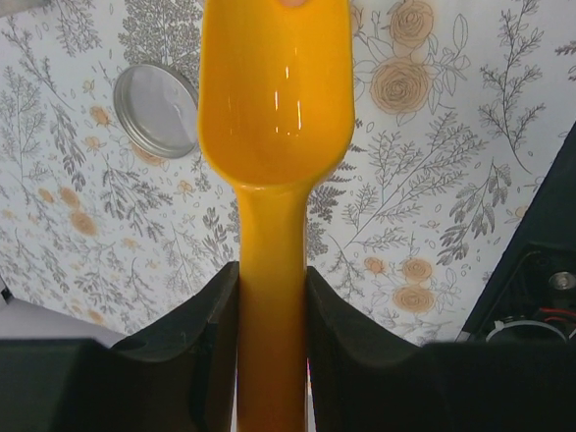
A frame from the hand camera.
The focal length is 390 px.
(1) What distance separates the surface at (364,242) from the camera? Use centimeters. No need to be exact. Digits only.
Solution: 37
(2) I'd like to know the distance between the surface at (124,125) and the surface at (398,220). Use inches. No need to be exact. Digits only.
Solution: 10
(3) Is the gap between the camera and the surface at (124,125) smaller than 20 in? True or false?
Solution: True
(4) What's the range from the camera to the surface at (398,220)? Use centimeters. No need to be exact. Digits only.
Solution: 34
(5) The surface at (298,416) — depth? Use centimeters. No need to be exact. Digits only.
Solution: 12
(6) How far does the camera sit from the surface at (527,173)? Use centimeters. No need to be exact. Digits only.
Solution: 28
